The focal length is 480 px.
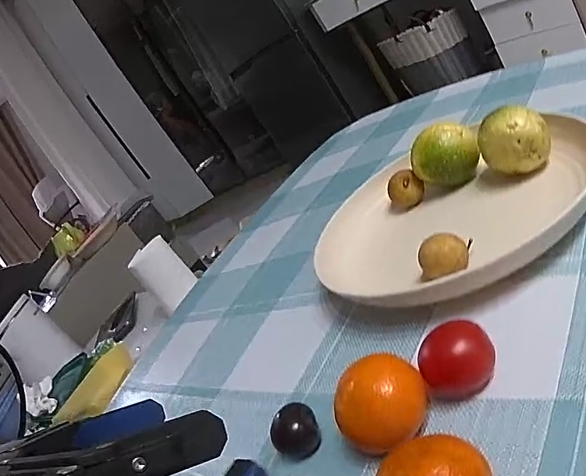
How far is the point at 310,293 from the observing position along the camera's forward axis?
13.60 inches

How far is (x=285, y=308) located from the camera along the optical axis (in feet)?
1.154

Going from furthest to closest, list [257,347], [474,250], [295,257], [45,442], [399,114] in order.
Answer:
1. [399,114]
2. [295,257]
3. [257,347]
4. [474,250]
5. [45,442]

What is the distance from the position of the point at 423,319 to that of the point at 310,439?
0.087 m

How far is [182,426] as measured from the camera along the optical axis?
0.169 m

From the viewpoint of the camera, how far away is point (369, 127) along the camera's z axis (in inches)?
25.21

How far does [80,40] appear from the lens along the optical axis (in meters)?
2.828

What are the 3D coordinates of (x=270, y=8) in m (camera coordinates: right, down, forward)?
(-0.160, -1.006, 1.949)

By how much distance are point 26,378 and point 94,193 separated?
2802 mm

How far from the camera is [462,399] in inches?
7.14

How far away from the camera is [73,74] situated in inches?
120.58

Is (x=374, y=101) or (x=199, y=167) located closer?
(x=374, y=101)

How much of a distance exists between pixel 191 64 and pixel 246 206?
0.885m

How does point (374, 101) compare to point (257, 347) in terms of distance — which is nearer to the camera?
point (257, 347)

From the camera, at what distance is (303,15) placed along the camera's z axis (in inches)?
78.30

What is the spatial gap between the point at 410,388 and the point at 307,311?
0.526 ft

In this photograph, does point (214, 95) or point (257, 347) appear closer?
point (257, 347)

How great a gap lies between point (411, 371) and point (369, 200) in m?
0.211

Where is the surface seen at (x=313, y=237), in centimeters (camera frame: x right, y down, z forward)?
(1.8, 0.0, 42.9)

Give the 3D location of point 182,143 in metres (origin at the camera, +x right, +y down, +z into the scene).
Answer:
(-0.733, -0.619, 3.022)

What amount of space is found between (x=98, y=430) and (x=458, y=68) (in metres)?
1.831

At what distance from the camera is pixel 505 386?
0.172 m

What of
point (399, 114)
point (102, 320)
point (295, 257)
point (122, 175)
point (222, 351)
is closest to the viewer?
point (222, 351)
